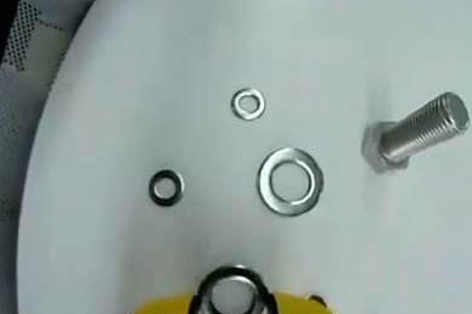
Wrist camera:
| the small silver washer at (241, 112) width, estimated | 1.9 cm |
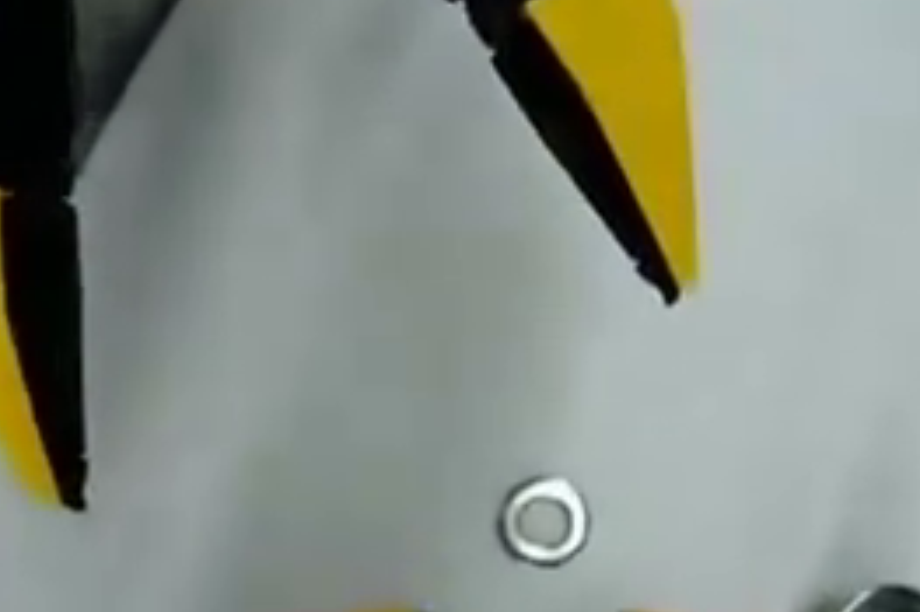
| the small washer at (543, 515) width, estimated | 1.9 cm |
